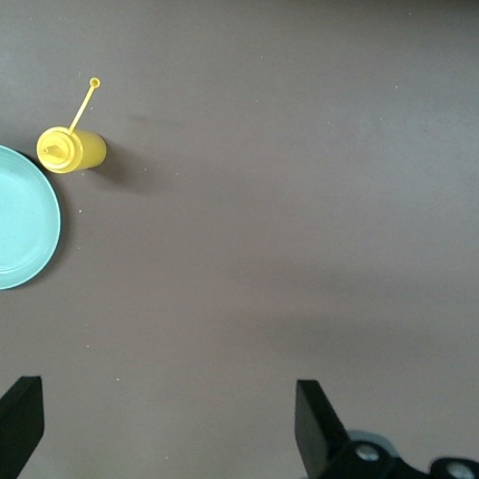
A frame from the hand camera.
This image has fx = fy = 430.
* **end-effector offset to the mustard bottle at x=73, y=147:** Left by 0.12 m, up by 0.11 m, forward by 0.29 m.
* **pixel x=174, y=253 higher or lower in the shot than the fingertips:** Higher.
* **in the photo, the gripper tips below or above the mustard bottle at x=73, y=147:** Below.
